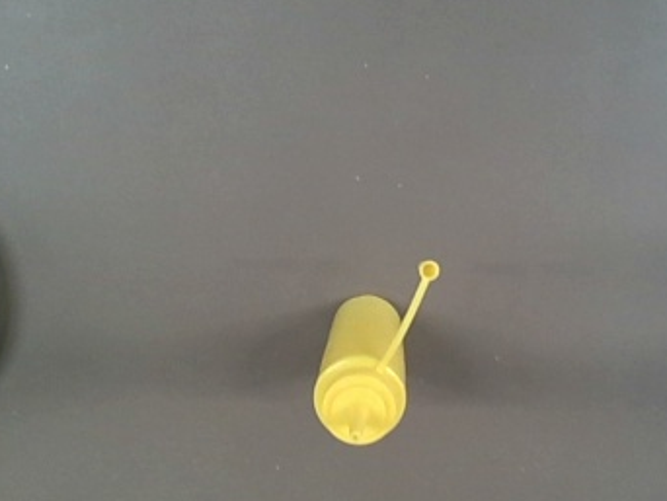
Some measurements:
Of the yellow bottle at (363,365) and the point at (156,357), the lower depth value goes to the yellow bottle at (363,365).
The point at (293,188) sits 20.2 inches from the camera.
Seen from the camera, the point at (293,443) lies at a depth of 21.4 inches.
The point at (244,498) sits 21.8 inches from the camera.
